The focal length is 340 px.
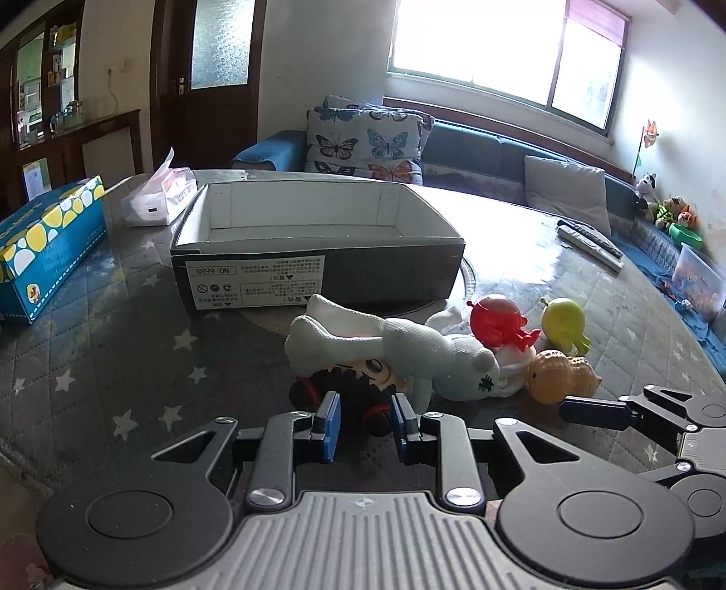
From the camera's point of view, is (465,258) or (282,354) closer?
(282,354)

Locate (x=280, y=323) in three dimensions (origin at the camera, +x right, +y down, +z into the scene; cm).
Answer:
(-7.8, 0.4, 30.0)

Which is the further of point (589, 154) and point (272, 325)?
point (589, 154)

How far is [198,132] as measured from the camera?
1957mm

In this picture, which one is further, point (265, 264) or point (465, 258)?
point (465, 258)

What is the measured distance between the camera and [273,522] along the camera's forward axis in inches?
2.03

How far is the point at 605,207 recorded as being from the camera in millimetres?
1647

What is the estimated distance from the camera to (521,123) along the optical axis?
2.12 metres

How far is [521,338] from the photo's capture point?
0.27 metres

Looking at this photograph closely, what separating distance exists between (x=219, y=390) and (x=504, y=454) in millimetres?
213

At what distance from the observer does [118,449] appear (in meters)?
0.18

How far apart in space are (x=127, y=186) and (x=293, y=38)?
1.64m

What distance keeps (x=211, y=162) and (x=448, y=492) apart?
2.61 meters

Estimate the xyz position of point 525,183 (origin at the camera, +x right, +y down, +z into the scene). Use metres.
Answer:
(0.971, -0.830, 1.775)

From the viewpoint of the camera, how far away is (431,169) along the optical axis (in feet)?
5.96

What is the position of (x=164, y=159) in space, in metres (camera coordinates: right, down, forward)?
(-1.498, -1.185, 1.961)

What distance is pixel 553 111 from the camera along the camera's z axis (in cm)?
210.2

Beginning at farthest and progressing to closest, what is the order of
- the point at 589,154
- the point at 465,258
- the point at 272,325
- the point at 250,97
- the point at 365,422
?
the point at 589,154 → the point at 250,97 → the point at 465,258 → the point at 272,325 → the point at 365,422

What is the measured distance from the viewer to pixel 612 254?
55.4 cm

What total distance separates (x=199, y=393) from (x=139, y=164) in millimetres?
2609

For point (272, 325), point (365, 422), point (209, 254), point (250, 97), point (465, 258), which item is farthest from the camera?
point (250, 97)

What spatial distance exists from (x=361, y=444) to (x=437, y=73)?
2.80 meters

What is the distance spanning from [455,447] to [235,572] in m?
0.07
